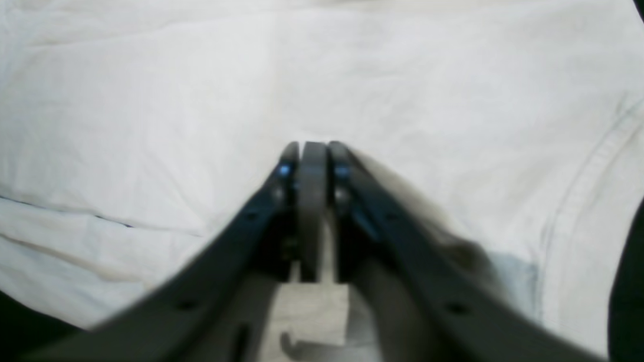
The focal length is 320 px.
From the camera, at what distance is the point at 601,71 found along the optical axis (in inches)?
6.46

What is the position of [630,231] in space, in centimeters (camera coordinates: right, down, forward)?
(15.0, 2.5, 15.5)

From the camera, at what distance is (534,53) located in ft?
0.572

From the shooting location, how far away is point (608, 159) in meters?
0.157

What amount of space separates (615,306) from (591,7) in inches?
5.98

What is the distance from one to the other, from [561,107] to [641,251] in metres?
0.079

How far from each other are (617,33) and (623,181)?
0.249 feet

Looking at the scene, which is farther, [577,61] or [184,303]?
[577,61]

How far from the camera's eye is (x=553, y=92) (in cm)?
16.9

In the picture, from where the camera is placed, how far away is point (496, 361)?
0.150 feet

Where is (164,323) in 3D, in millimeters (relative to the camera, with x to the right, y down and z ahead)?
(-26, 23, 52)

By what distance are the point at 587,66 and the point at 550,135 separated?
0.131ft

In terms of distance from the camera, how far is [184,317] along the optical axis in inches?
2.09

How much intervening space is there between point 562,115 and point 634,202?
53mm

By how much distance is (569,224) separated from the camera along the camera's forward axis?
0.156 meters

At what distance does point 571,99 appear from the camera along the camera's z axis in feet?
0.544

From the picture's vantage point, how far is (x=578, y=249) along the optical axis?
0.510 ft

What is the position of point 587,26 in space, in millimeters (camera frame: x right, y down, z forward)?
(137, -80, 169)

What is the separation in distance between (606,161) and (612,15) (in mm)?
76

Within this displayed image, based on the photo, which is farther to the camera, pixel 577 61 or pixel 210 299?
pixel 577 61
